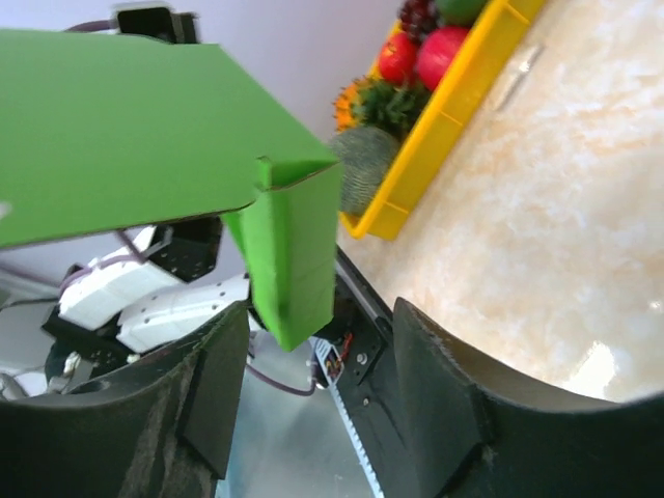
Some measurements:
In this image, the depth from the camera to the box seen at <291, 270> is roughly 14 centimeters.
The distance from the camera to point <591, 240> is 31 centimeters.
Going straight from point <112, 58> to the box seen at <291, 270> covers 12 centimeters.
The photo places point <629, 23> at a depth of 34 centimeters.
